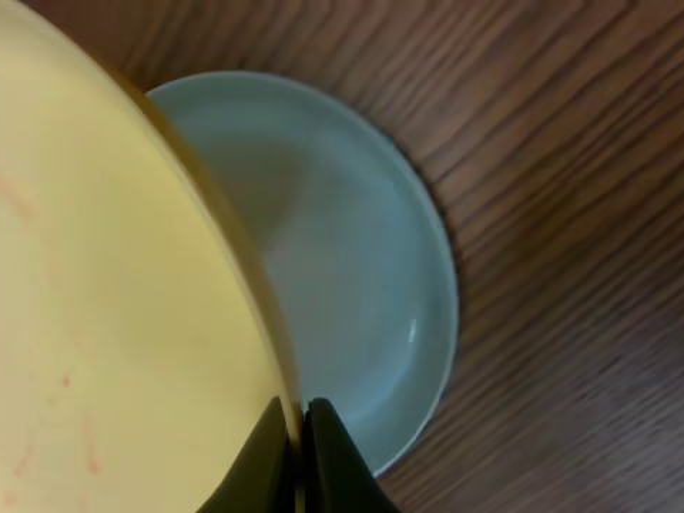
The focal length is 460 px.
sensor-to-surface at (470, 327) distance (millimetres):
189
the surface at (134, 442) vs the surface at (465, 466) nearer:
surface at (134, 442)
the surface at (603, 61) vs the surface at (138, 302) farther:
surface at (603, 61)
the surface at (563, 79) distance to camera (millimetres):
168
the surface at (433, 69) distance from lens (millimetres):
177
